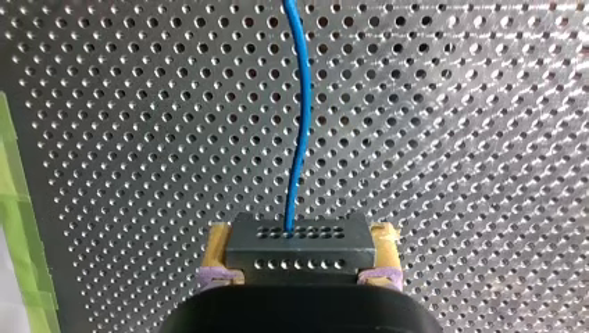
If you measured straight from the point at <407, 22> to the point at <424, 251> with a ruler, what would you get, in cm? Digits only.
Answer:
21.6
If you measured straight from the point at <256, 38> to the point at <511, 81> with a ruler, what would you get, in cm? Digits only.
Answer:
20.9
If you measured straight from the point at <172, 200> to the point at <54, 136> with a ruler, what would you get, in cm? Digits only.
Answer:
12.4
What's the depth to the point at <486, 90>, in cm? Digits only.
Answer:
34.3
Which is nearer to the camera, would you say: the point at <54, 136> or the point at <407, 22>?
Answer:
point at <407, 22>
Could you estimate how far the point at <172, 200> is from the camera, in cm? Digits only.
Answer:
41.7
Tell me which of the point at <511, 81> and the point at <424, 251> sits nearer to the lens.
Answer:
point at <511, 81>
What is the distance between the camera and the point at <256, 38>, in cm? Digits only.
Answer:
34.3
